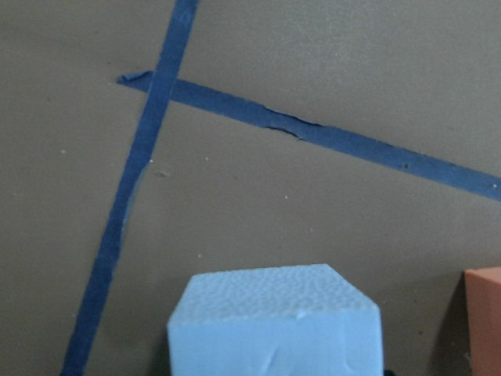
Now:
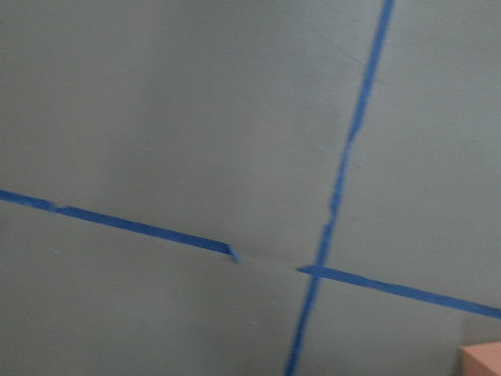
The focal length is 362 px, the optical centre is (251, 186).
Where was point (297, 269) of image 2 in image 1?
[119, 78]
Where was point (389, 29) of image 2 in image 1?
out of view
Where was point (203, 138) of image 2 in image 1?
out of view
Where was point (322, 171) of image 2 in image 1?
out of view
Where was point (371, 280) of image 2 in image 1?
[280, 115]
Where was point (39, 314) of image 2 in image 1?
out of view
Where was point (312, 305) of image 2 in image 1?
[148, 160]
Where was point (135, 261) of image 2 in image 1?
out of view
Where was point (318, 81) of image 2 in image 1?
out of view
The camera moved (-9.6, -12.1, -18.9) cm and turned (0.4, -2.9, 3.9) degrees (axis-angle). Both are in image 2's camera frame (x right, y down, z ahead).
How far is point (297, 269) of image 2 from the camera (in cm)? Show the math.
In image 1: (119, 78)
Lens distortion: small
Corrected for the turn = (119, 78) rotated by (-0.4, 2.9, -3.9) degrees = (133, 91)
Shift in y = 91 - 269 = -178 px
Pixels from centre = 91 - 186 = -95 px
Depth = (focal length * move down - pixels from centre * move ahead) / shift = (362 * (-12.1) - (-95) * (-18.9)) / (-178) = (-4380.2 - 1795.5) / (-178) = -6175.7 / (-178) = 34.7 cm
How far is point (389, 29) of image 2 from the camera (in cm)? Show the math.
In image 1: out of view, so can't triangulate
Estimated depth ~ 34.8 cm
